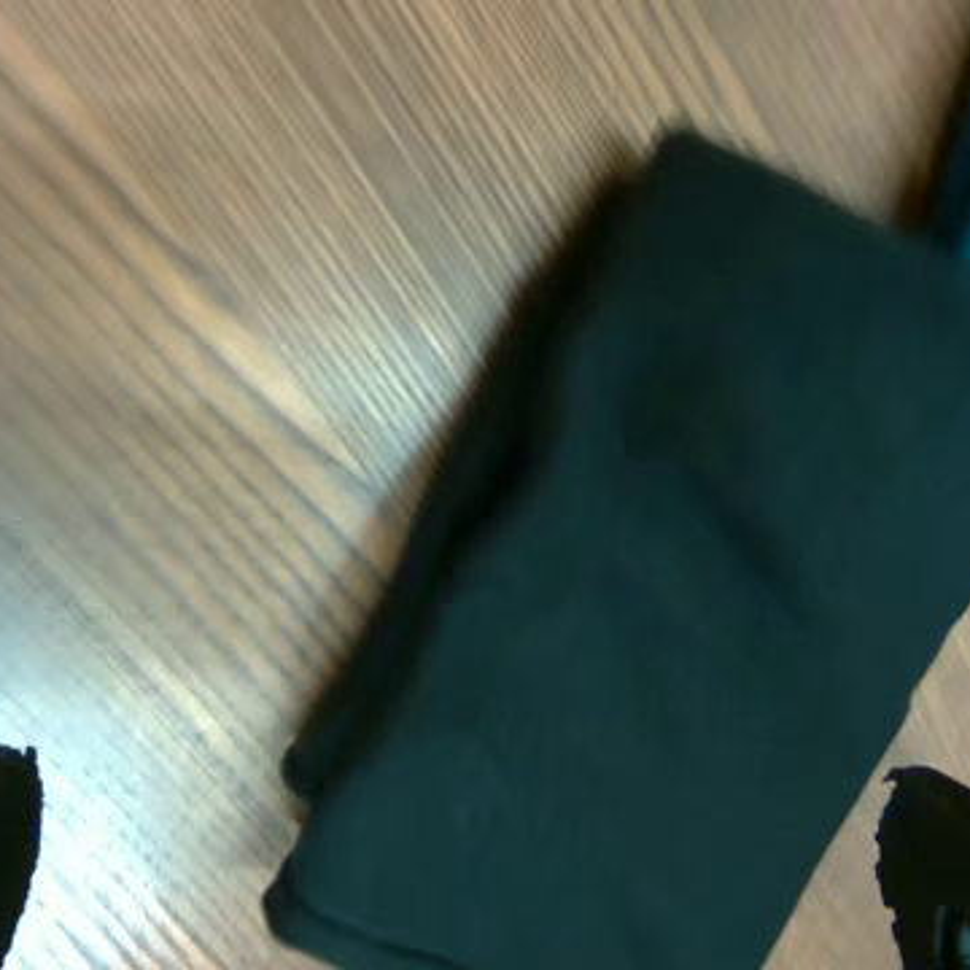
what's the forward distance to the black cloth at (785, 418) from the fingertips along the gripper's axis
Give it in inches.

5.2 inches

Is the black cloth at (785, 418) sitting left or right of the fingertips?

right

